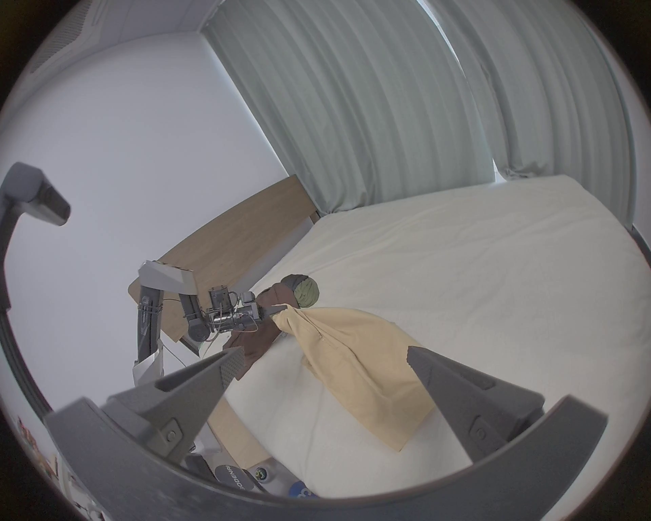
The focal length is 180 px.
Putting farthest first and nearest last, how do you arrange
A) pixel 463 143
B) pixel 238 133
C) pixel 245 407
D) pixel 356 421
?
pixel 238 133 → pixel 463 143 → pixel 245 407 → pixel 356 421

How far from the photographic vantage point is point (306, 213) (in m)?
1.547

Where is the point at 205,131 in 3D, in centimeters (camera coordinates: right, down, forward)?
(-88.0, -95.4, 94.9)

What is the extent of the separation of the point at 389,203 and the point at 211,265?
126.1 cm

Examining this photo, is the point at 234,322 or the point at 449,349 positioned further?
the point at 234,322

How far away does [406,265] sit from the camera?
0.610 metres

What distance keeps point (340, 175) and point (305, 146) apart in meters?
0.377

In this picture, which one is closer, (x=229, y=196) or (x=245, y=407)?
(x=245, y=407)

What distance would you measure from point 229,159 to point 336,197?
3.025 ft

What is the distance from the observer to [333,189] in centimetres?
143.7

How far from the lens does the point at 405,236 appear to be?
76.4cm

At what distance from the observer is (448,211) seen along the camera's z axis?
0.763 metres

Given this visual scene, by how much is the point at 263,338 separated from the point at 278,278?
418mm

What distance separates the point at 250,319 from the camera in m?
0.443

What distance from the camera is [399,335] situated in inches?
13.45

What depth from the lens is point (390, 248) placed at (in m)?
0.743

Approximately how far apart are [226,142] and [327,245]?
1.121 metres

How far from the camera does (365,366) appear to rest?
347 mm

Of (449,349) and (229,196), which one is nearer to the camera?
(449,349)

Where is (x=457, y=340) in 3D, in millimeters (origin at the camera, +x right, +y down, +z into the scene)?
(303, 181, 322)

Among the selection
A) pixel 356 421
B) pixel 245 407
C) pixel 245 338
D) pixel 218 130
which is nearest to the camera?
pixel 356 421

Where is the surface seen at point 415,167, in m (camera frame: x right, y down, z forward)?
(0.606, -0.624, 1.016)

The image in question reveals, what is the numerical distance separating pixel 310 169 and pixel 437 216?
109.4cm
